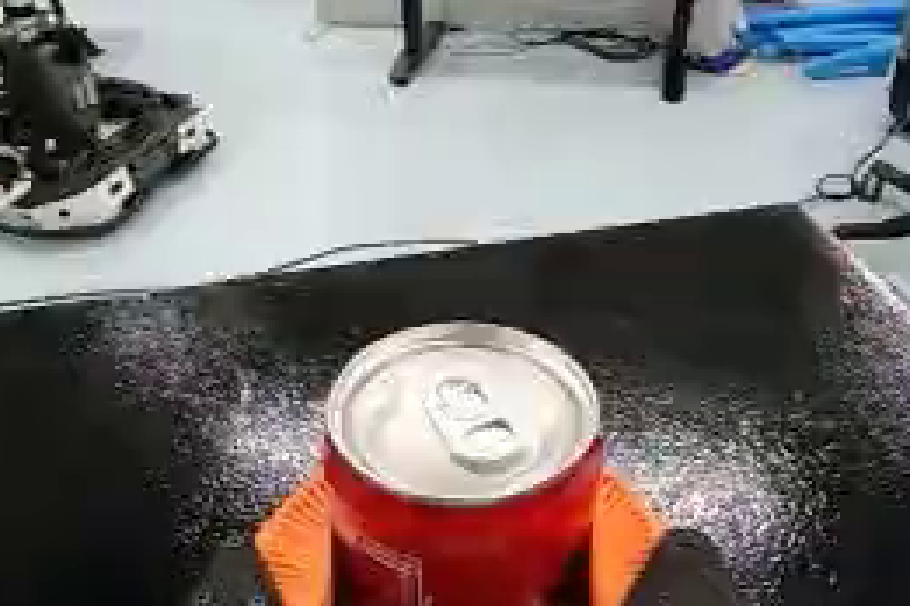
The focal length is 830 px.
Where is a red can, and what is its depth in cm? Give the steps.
Position in the image: (461, 572)
Edge pixels: (336, 555), (577, 555)
Size in pixels = 577 - 336 = 241 px
Actual size ≈ 4.8 cm
Distance = focal length × actual size / size in pixels = 830 × 4.8 / 241 = 16.5 cm
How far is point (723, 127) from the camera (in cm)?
243.9
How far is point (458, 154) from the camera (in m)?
2.31
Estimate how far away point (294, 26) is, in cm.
315.6
